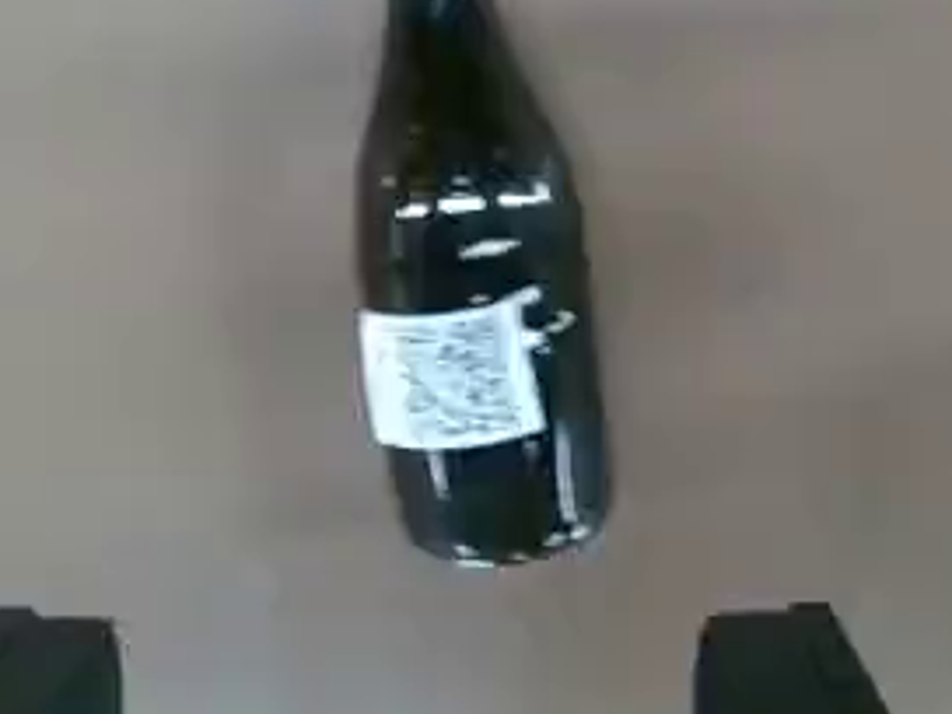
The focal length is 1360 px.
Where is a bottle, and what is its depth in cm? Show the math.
Position in the image: (467, 246)
Opposite edges: (358, 161), (556, 140)
Span in pixels = sqrt((556 - 358)^2 + (161 - 140)^2) = 199 px
Actual span ≈ 7.3 cm
Distance = focal length * actual span / span in pixels = 1360 * 7.3 / 199 = 49.9 cm
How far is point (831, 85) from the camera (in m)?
0.535
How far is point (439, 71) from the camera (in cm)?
48.6
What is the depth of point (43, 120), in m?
0.526
